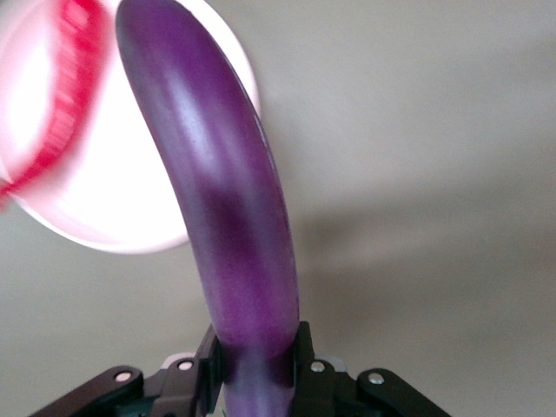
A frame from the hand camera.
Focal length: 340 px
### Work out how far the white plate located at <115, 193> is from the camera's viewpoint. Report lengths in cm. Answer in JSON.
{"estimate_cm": 26.7}

